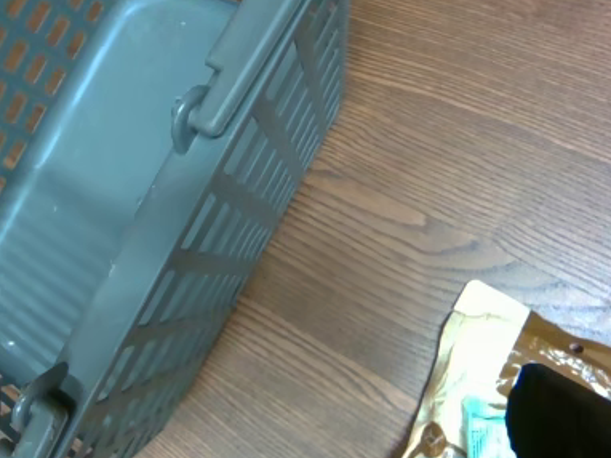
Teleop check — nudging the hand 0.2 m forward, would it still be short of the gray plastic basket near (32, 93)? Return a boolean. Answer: true
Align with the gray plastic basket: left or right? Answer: left
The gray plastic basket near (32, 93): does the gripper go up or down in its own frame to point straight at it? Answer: down
